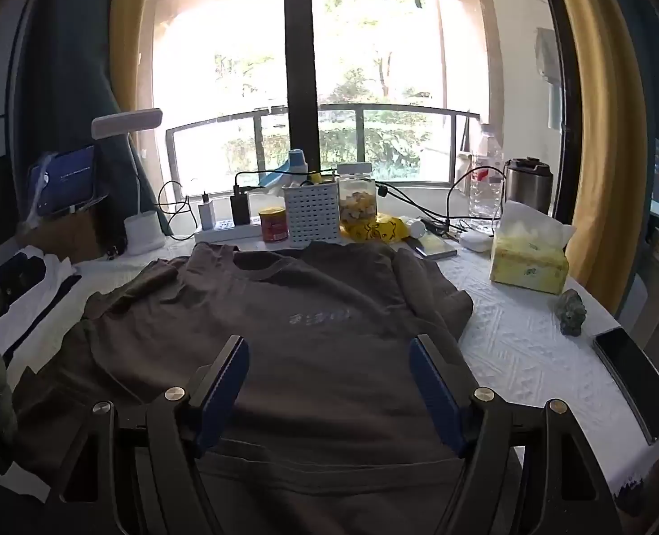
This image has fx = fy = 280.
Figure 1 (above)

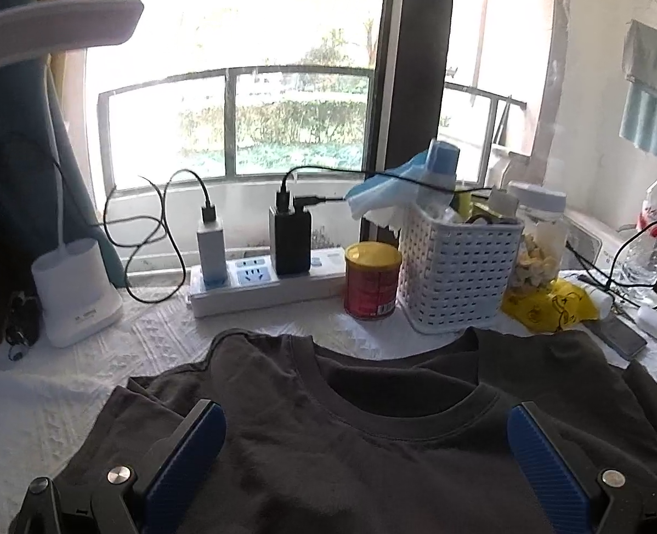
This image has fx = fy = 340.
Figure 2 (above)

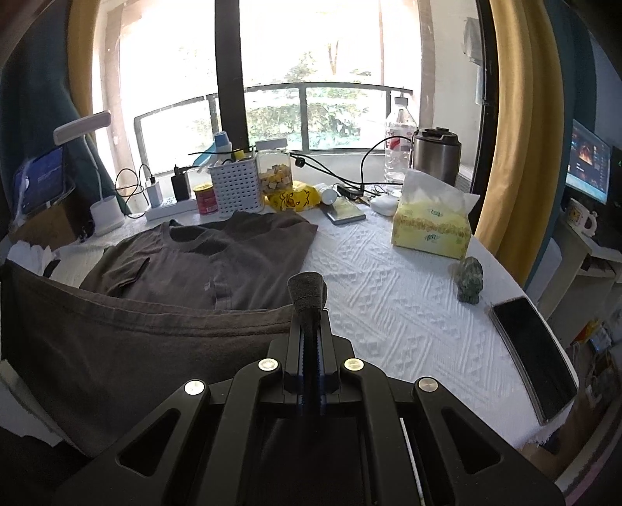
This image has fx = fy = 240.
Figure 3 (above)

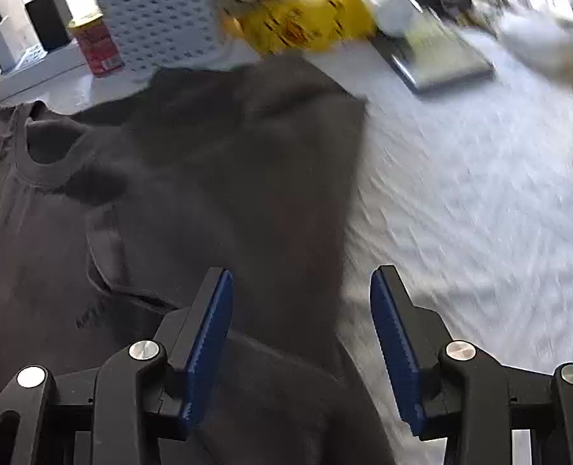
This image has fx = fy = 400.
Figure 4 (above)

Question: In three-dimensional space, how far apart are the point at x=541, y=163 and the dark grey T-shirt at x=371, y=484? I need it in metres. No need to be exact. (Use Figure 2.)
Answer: As the crow flies, the point at x=541, y=163 to the dark grey T-shirt at x=371, y=484 is 2.15 m.

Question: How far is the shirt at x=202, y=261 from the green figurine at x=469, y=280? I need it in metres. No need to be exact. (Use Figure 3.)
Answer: From the shirt at x=202, y=261 to the green figurine at x=469, y=280 it is 0.37 m.

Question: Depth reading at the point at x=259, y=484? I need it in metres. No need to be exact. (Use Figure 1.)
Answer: The camera depth at the point at x=259, y=484 is 0.14 m.

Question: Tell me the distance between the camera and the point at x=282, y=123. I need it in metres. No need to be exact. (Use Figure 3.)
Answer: The range from the camera to the point at x=282, y=123 is 1.80 m.

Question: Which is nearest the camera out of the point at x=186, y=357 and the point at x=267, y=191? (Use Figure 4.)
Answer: Depth-wise, of the point at x=186, y=357 and the point at x=267, y=191, the nearer is the point at x=186, y=357.

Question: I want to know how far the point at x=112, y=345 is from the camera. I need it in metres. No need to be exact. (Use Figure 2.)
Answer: In camera coordinates, the point at x=112, y=345 has a depth of 0.28 m.

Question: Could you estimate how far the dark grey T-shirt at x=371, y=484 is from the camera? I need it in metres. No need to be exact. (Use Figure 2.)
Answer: The depth of the dark grey T-shirt at x=371, y=484 is 0.17 m.

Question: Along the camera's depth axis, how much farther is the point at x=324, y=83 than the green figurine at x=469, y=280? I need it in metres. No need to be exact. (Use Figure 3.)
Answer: Taking the green figurine at x=469, y=280 as the reference, the point at x=324, y=83 is farther away by 1.40 m.

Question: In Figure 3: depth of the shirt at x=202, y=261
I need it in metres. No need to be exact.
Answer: The photo places the shirt at x=202, y=261 at a depth of 0.35 m.

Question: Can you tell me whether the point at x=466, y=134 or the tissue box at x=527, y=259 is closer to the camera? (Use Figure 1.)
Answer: From the camera's viewpoint, the closer of the point at x=466, y=134 and the tissue box at x=527, y=259 is the tissue box at x=527, y=259.

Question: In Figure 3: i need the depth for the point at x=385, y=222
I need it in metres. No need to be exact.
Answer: The z-distance from the camera to the point at x=385, y=222 is 0.41 m.

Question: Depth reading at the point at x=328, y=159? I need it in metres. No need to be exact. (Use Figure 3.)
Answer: The point at x=328, y=159 appears at a camera distance of 1.96 m.

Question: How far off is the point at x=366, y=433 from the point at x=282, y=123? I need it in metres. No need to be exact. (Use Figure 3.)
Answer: A straight line from the point at x=282, y=123 to the point at x=366, y=433 would be 2.11 m long.

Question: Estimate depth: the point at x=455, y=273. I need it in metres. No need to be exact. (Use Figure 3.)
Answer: Relative to the camera, the point at x=455, y=273 sits at a depth of 0.29 m.

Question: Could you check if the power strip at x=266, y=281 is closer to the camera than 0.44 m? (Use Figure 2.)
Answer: Yes

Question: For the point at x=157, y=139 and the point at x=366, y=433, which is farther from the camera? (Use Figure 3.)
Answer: Checking the point at x=157, y=139 against the point at x=366, y=433, the farther from the camera turns out to be the point at x=157, y=139.

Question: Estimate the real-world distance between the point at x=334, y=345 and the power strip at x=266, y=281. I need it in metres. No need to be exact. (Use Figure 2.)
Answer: The distance separating the point at x=334, y=345 and the power strip at x=266, y=281 is roughly 0.10 m.

